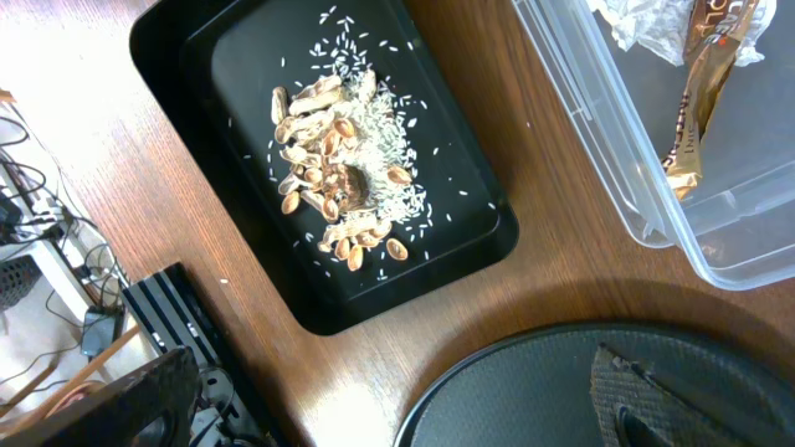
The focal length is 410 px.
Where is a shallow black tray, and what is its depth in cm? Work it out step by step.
Location: (211, 45)
Edges: (216, 191), (437, 73)
Size in the image = sqrt((437 - 216)^2 + (191 - 73)^2) = 251 px
Actual size ≈ 19.1 cm
Depth = focal length * actual size / size in the image = 410 * 19.1 / 251 = 31.2 cm
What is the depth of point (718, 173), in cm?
28.0
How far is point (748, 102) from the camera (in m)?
0.27
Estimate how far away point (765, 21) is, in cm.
24.0
